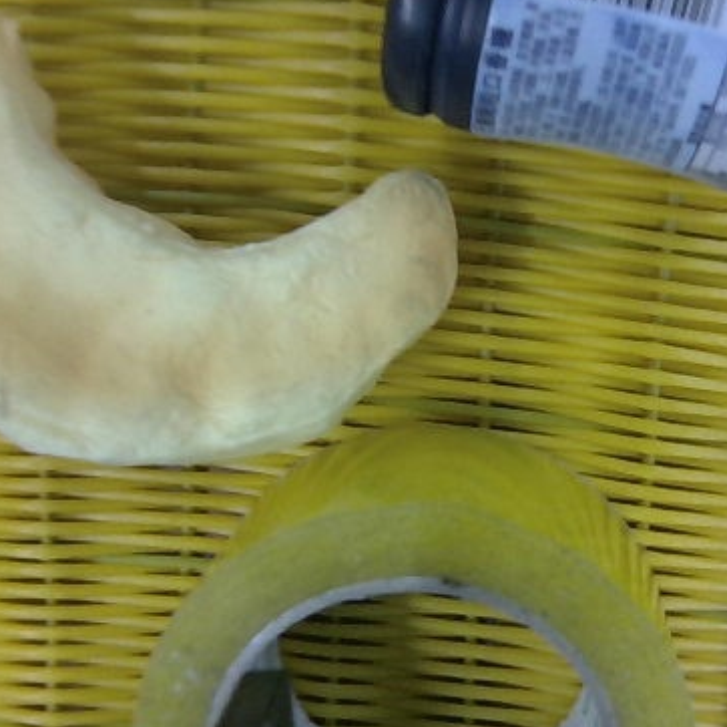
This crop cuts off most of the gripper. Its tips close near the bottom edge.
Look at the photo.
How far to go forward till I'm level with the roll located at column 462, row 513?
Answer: 1.3 cm
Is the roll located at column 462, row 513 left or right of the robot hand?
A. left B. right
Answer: A.
